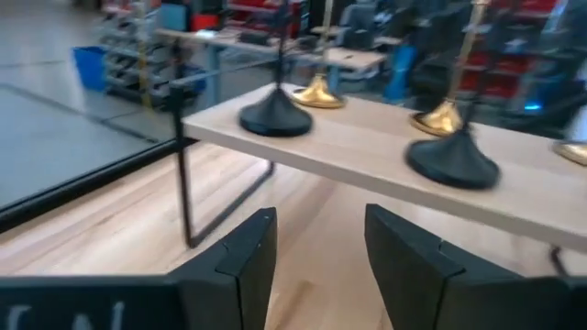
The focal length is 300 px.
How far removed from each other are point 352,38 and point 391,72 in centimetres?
47.4

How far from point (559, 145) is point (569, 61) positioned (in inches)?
158.50

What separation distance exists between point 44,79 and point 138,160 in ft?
13.158

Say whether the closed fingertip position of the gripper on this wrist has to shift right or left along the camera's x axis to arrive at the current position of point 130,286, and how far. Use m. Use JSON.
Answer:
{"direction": "left", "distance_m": 0.030}

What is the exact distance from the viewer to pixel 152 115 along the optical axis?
9.137 ft

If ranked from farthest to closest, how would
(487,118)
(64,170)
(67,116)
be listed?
(487,118) → (67,116) → (64,170)

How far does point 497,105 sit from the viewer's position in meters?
3.659

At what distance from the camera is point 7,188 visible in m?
1.660

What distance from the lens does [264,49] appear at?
7.014 feet

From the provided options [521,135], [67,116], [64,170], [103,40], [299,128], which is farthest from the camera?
[103,40]

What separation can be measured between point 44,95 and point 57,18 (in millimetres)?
2818

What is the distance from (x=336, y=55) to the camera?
7.203 feet

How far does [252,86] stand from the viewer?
156.81 inches

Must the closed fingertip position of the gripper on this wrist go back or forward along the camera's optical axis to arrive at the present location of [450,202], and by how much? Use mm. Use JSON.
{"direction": "forward", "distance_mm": 86}

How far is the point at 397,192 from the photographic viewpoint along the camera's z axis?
0.208 meters

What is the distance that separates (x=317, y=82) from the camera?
35.6 centimetres

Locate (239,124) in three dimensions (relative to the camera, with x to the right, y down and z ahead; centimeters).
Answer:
(-5.0, -3.9, 26.4)

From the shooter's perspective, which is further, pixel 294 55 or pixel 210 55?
pixel 210 55

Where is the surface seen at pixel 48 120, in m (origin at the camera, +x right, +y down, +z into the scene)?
(-2.071, -0.394, 2.453)

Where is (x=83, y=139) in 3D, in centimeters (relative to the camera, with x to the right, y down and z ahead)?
(-162.4, -21.2, 224.3)

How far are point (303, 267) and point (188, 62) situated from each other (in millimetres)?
3194

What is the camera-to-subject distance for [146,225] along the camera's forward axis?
34.8 cm

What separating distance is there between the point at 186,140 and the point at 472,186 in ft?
0.765

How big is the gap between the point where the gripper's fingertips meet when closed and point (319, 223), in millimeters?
281

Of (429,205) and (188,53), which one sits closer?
(429,205)

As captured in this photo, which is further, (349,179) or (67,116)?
(67,116)

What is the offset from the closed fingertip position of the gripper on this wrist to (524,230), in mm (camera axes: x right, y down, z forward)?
(134, 21, 75)
